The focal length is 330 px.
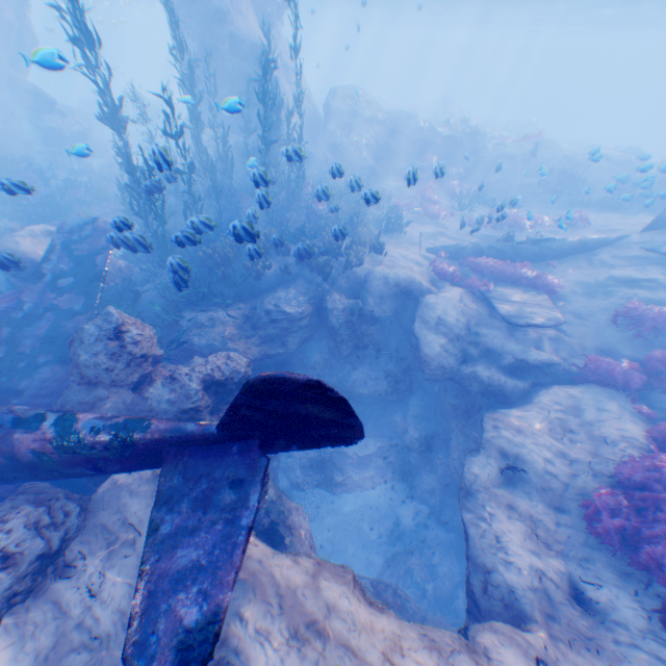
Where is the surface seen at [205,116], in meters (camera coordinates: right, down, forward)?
(-8.13, -13.84, 21.23)

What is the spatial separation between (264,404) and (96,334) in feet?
15.0

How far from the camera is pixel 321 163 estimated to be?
22641 mm

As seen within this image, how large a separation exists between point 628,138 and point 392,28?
143ft

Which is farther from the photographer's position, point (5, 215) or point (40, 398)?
point (5, 215)

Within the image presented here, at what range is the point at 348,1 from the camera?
3784 cm

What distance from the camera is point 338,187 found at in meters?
19.6

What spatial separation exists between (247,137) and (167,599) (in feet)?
62.4

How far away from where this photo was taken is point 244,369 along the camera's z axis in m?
7.69

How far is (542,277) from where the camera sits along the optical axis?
1272 cm

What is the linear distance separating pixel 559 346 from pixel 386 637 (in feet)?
33.3

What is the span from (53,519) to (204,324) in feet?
19.7

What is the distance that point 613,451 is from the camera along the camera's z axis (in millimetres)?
7969

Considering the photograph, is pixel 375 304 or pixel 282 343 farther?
pixel 375 304

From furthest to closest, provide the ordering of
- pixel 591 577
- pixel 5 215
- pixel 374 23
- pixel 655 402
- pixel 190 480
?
pixel 374 23
pixel 5 215
pixel 655 402
pixel 591 577
pixel 190 480

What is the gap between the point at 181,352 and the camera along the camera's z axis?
970 centimetres

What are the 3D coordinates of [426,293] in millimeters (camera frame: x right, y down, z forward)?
(3551, -1488, 12695)

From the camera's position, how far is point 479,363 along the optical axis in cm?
1077

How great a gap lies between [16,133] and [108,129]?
42.0 ft

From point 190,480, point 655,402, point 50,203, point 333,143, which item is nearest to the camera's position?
point 190,480

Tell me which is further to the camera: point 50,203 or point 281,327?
point 50,203

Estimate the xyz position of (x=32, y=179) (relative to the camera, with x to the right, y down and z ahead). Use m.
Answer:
(-15.24, -7.79, 16.91)

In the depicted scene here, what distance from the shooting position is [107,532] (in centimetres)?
530
